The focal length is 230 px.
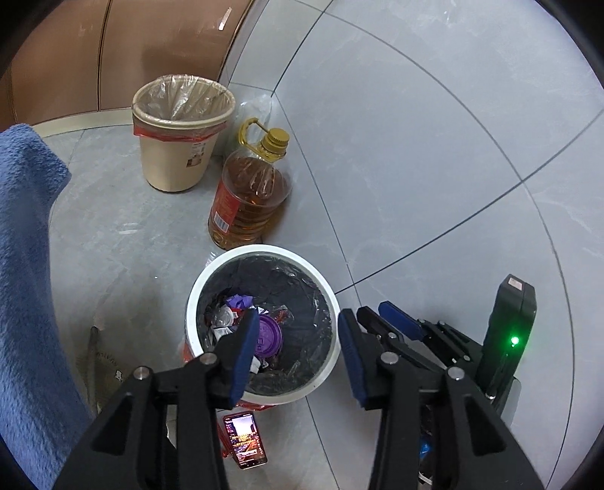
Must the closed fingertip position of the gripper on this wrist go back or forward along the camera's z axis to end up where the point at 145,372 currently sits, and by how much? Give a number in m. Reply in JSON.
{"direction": "back", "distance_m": 0.066}

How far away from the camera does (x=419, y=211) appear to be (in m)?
0.266

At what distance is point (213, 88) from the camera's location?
1.650 ft

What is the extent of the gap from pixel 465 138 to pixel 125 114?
998mm

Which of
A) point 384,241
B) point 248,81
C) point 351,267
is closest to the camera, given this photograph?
point 384,241

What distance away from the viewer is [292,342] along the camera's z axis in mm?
430

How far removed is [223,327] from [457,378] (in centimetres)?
40.9

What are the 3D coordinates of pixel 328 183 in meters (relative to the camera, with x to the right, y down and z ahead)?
(0.055, -0.131, 0.412)

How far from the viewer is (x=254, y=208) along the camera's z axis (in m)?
0.473

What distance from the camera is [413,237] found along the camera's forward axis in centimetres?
27.8

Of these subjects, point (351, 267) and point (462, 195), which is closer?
point (462, 195)

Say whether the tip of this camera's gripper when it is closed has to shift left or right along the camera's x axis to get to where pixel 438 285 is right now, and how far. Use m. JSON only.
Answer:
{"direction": "right", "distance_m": 0.172}

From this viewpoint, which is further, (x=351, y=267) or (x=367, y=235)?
(x=351, y=267)

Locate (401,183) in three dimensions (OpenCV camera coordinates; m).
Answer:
(0.139, -0.097, 0.284)

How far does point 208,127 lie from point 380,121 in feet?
1.185

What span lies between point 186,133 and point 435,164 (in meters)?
0.476

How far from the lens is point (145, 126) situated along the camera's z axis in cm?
36.6

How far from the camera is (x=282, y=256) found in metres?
0.385

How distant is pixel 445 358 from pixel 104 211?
2.577 feet

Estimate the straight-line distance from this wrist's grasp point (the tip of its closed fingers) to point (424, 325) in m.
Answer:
0.142

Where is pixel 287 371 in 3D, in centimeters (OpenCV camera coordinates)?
(-2.0, 20.0, 36.2)

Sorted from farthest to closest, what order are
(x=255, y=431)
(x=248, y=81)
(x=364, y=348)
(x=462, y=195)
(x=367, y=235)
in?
(x=248, y=81), (x=255, y=431), (x=367, y=235), (x=462, y=195), (x=364, y=348)

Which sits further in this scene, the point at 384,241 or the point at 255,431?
the point at 255,431

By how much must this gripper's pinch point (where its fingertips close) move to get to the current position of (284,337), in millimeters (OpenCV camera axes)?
(-31, 135, 325)

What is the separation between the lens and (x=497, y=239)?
0.180m

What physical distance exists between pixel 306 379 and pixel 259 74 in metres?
0.732

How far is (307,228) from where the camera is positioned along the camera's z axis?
482mm
